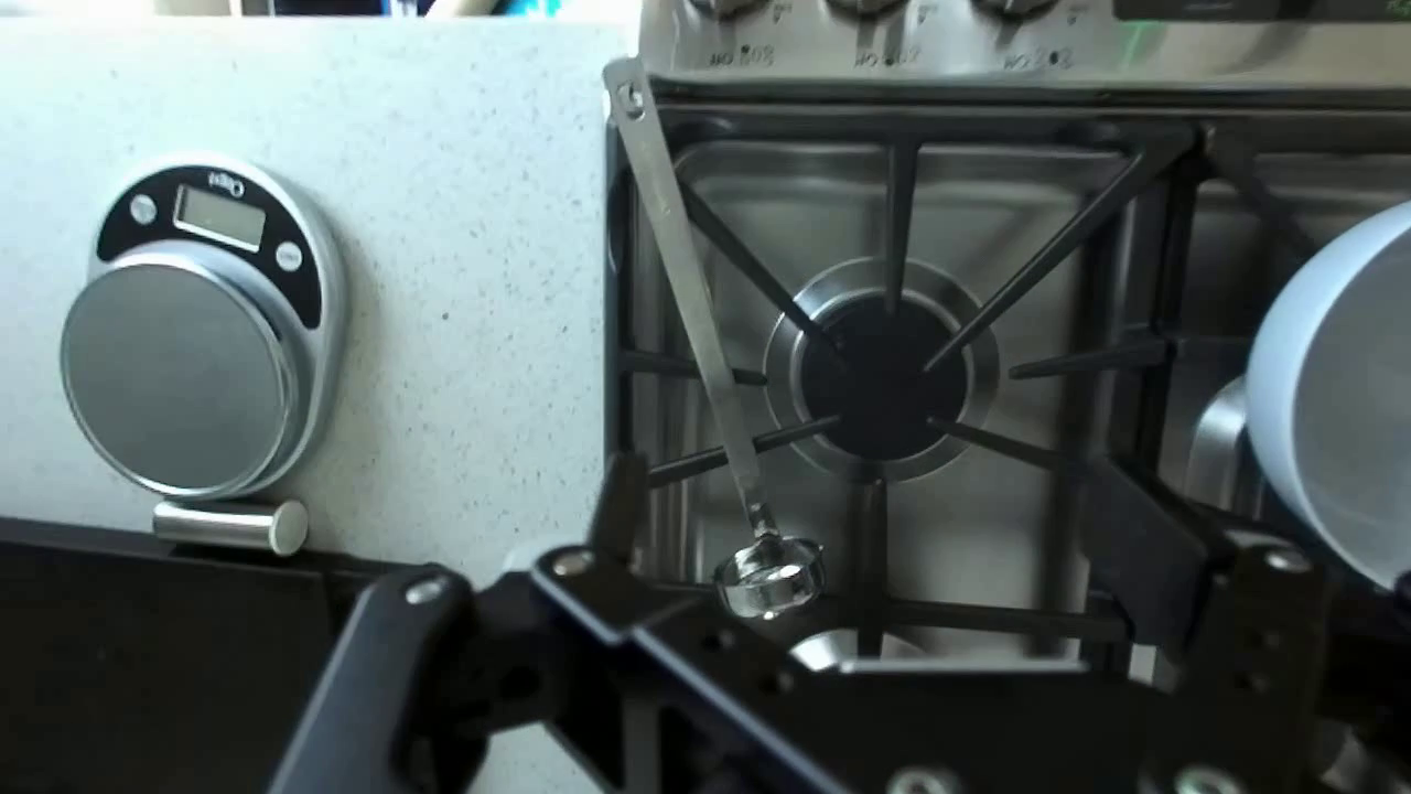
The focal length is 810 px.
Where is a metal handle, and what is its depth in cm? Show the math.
Position in the image: (624, 75)
Opposite edges: (619, 60), (757, 535)
Span in the image = √((757 - 619)² + (535 - 60)²) = 495 px
Actual span ≈ 24.7 cm
Distance from the camera = focal length · actual span / span in the image = 810 · 24.7 / 495 = 40.4 cm
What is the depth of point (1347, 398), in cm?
37.7
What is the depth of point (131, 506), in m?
0.529
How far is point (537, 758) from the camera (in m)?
0.532
